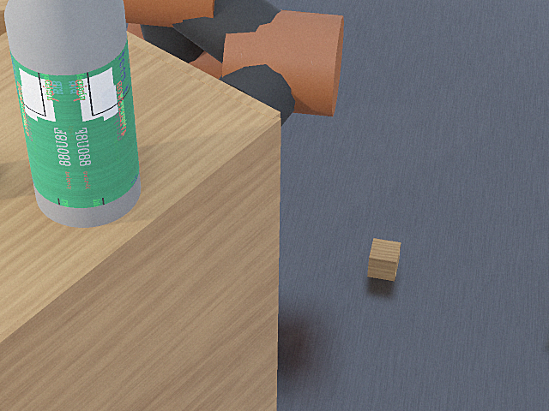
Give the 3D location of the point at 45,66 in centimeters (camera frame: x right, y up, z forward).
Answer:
(-11.0, 6.7, 60.2)

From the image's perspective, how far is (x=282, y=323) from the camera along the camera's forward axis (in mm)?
1311

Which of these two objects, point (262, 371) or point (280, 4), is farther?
point (280, 4)

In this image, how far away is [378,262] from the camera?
1.340 metres

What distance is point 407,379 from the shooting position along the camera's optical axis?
1.259 metres

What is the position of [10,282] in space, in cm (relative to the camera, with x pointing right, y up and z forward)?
(-13.7, -4.0, 64.9)

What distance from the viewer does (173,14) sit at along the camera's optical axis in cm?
121.8

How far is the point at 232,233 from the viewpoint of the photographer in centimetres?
76.1

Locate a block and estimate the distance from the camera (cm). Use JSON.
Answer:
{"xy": [383, 259], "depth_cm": 133.6}

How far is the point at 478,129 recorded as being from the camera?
1535 millimetres

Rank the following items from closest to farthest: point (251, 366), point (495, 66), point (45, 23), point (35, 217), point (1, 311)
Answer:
point (45, 23) → point (1, 311) → point (35, 217) → point (251, 366) → point (495, 66)

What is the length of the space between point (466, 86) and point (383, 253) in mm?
347

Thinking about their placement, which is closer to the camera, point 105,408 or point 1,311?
point 1,311

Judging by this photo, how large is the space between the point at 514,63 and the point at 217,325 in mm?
934

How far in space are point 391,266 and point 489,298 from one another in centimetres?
11.0

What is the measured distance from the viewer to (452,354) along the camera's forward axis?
1.283m

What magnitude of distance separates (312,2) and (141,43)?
0.955 m

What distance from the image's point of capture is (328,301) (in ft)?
4.372
